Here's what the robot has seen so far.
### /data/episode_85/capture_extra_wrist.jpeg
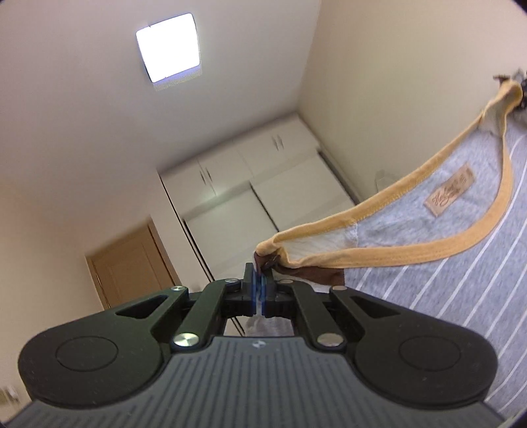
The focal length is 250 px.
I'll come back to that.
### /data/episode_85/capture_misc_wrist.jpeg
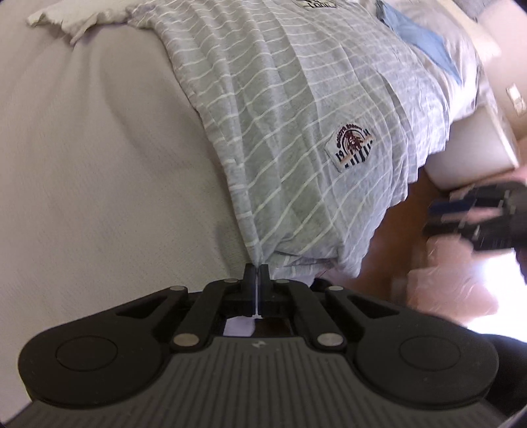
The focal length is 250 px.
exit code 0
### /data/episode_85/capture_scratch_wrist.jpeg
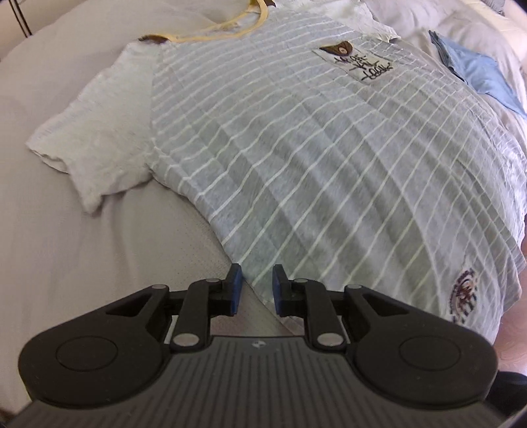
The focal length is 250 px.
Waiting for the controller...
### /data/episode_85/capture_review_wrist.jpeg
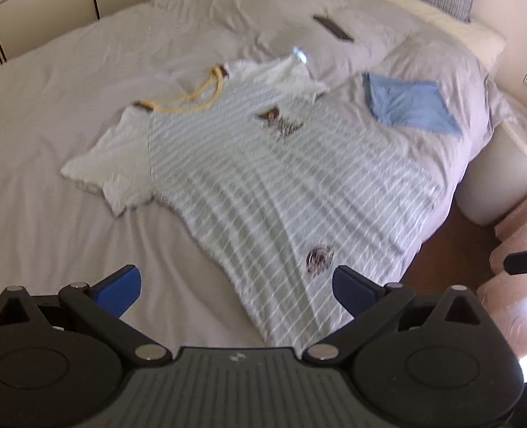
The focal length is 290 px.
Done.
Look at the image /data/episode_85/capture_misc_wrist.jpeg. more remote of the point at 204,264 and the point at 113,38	The point at 113,38
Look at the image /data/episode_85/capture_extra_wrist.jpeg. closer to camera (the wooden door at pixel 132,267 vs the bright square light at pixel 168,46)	The bright square light
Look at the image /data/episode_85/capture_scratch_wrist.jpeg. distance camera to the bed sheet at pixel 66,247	18 centimeters
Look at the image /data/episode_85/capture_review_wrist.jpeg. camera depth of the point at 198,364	6 centimeters
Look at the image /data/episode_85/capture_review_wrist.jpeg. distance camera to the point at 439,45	87 centimeters
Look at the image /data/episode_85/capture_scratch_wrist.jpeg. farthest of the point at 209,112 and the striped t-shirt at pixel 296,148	The point at 209,112
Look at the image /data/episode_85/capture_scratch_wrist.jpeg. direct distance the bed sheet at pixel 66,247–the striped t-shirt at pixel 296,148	24 centimeters
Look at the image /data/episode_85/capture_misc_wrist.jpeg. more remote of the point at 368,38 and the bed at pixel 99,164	The point at 368,38
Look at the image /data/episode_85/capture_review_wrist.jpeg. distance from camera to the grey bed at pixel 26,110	59 centimeters
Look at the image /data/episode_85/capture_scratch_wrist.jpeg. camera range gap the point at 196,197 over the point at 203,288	10 centimeters
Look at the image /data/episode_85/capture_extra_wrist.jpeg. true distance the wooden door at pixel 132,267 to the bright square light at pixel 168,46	196 centimeters
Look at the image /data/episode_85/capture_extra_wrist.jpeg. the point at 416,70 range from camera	123 centimeters
